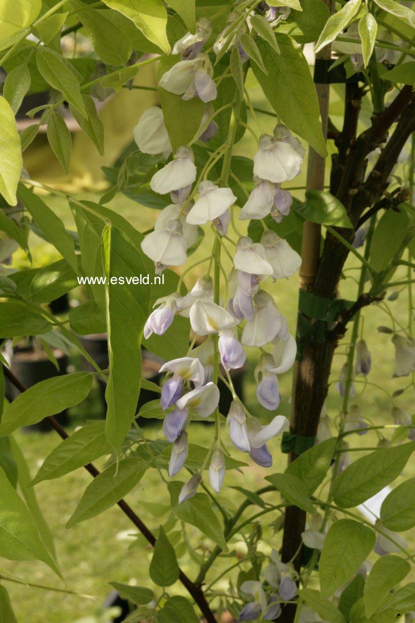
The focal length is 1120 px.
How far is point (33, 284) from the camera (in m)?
0.65
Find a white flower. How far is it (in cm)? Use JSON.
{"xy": [263, 322], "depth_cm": 50.6}
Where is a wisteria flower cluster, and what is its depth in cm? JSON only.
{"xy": [243, 277], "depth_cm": 49.1}
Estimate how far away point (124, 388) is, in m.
0.49
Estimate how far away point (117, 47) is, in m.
0.57
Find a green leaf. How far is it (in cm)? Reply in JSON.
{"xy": [123, 334], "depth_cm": 49.3}
